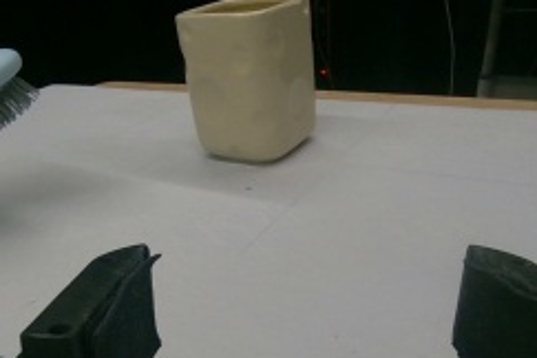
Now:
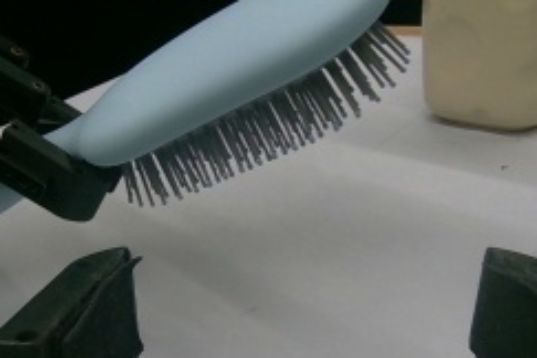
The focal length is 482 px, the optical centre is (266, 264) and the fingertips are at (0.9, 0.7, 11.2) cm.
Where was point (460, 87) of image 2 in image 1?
[219, 130]
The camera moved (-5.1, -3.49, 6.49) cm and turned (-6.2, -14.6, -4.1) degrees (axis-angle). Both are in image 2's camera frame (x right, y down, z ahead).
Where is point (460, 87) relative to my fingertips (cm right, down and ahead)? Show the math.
Match in image 1: (219, 130)
Lens distortion: small
Without the rotation = (219, 130) rotated by (6.2, 14.6, 4.1) degrees = (355, 71)
Shift in x = 355 - 460 = -105 px
Pixels from centre = 355 - 266 = 89 px
Depth = (focal length · move right - pixels from centre · move ahead) / shift = (482 · (-5.1) - 89 · 6.49) / (-105) = (-2458.2 - 577.61) / (-105) = -3035.81 / (-105) = 28.9 cm
Right of the camera ≈ 11.8 cm
Down from the camera ≈ -10.8 cm
From the fingertips = (right, down, depth) - fingertips = (11.8, -10.8, 28.9) - (0.9, 0.7, 11.2) = (10.9, -11.5, 17.7) cm
Would closing now pinch that exact spot? no
